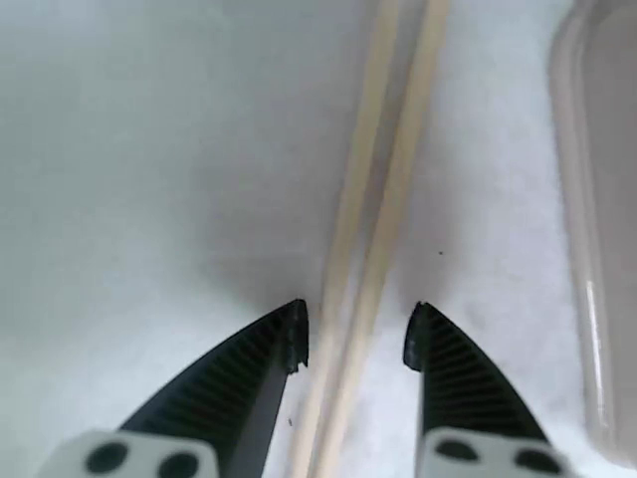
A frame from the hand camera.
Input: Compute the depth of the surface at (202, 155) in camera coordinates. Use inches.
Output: Maybe 4.6 in.
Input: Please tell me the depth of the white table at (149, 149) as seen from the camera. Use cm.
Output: Maybe 11.6 cm.
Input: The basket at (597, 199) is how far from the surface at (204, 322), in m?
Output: Close to 0.116 m.
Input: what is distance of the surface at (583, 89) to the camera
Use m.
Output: 0.119 m from the camera.
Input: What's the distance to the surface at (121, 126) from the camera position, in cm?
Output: It's roughly 11.4 cm from the lens.
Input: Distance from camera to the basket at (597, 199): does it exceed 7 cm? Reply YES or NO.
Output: YES.
